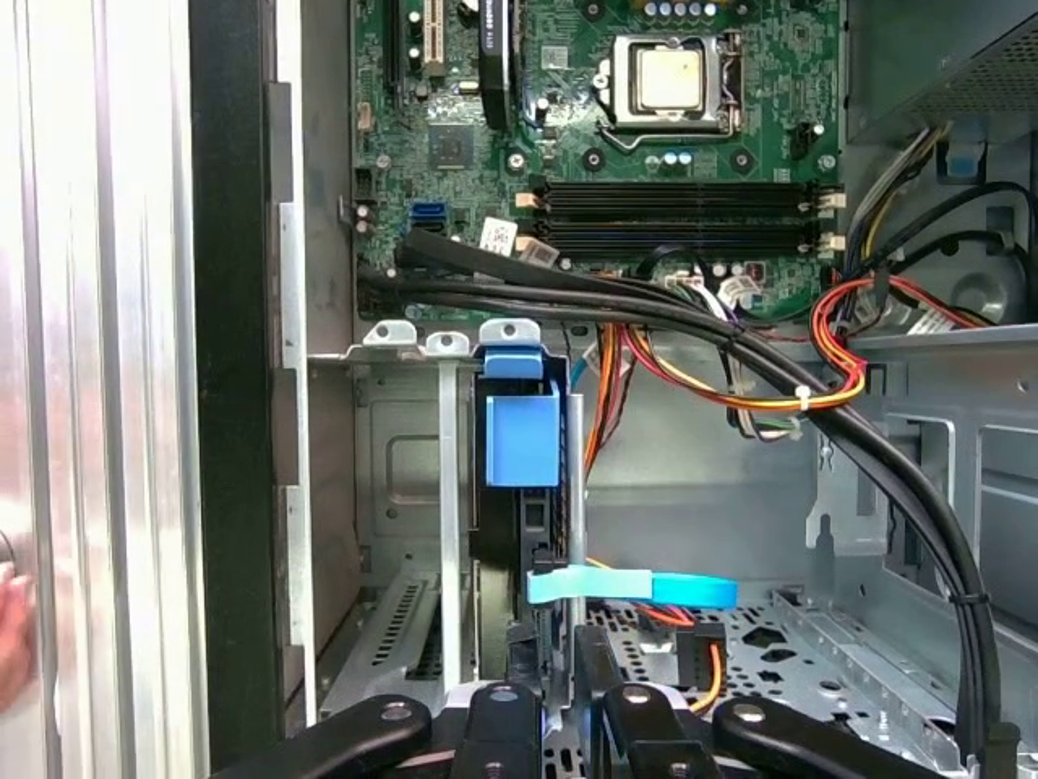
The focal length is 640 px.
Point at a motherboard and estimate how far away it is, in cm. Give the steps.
Location: (654, 142)
Edges: (354, 159), (839, 159)
Apparent size = 839 - 354 = 485 px
Real size ≈ 24.4 cm
Depth = focal length · real size / apparent size = 640 · 24.4 / 485 = 32.2 cm
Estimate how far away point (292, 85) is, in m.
0.170
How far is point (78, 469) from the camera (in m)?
0.340
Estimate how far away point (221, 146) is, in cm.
16.4
